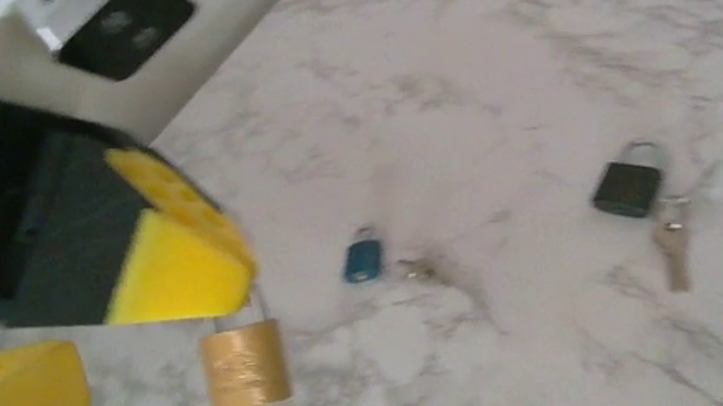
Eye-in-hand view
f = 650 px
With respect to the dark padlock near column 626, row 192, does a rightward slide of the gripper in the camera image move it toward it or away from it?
toward it
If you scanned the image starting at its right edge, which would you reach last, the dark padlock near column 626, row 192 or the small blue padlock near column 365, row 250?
the small blue padlock
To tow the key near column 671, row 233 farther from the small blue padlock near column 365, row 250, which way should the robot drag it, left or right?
right
